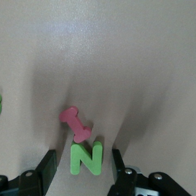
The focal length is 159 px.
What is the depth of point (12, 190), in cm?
10.2
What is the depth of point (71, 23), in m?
0.130
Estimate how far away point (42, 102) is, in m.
0.142
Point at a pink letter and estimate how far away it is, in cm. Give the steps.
Position in the image: (75, 124)
Edges: (65, 109), (85, 139)
Size in the image = sqrt((85 - 65)**2 + (139 - 109)**2) = 36 px
Physical size ~ 3.2 cm
Distance from the camera = focal length * physical size / size in the image = 159 * 3.2 / 36 = 14.1 cm
